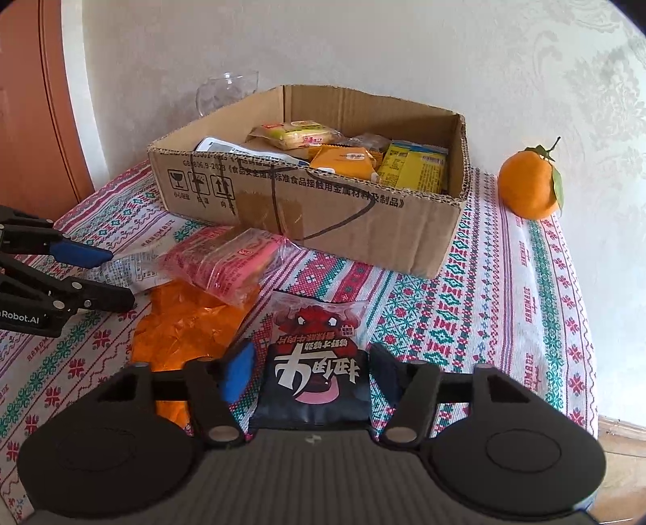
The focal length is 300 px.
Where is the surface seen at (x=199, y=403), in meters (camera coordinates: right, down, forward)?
(-0.028, 0.032, 0.067)

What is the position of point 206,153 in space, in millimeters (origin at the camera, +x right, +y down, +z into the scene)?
(-78, -90, 196)

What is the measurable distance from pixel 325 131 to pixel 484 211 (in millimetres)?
210

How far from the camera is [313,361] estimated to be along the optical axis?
5.18 inches

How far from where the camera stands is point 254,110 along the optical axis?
1.104 feet

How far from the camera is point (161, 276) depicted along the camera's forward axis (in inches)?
7.27

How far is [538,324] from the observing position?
184mm

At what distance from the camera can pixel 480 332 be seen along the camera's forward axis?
0.586ft

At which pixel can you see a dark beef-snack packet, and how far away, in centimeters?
[319, 364], 13.1 centimeters

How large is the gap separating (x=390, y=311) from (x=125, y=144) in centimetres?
85.2

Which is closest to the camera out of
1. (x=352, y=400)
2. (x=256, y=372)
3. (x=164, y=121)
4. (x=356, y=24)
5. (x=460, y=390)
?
(x=460, y=390)

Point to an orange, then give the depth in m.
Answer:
(529, 184), 0.260 m

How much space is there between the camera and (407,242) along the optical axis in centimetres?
18.1

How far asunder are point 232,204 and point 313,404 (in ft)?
0.535

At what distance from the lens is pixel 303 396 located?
4.63 inches

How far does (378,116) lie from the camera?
0.353m

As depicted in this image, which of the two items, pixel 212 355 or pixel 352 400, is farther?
pixel 212 355

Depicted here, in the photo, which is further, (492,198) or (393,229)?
(492,198)

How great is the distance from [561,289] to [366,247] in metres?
0.196
